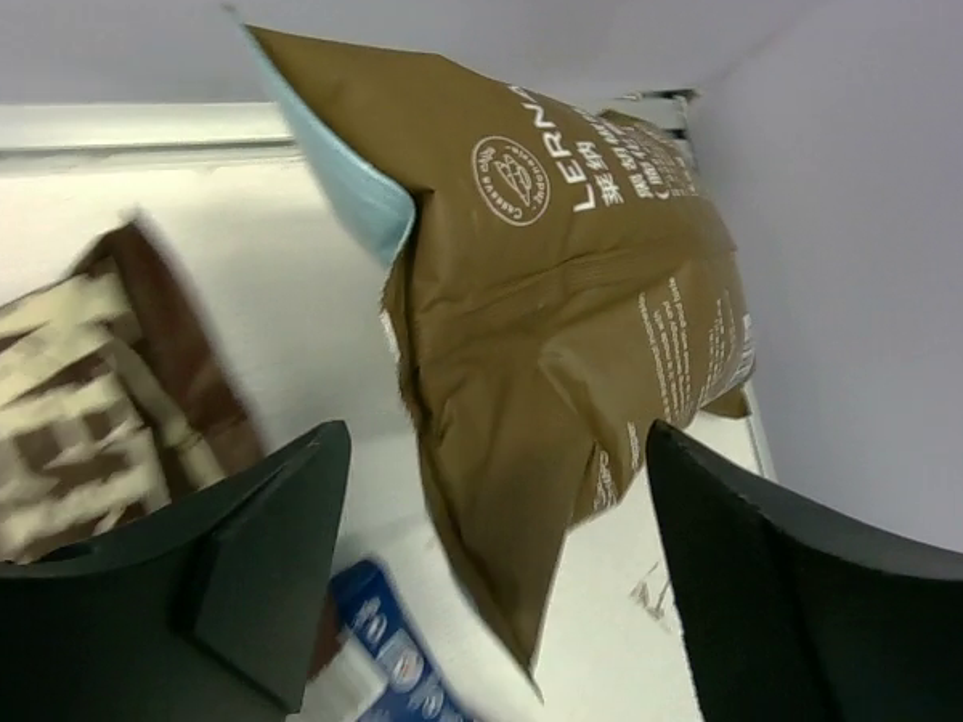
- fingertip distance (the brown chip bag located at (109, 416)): 0.12 metres
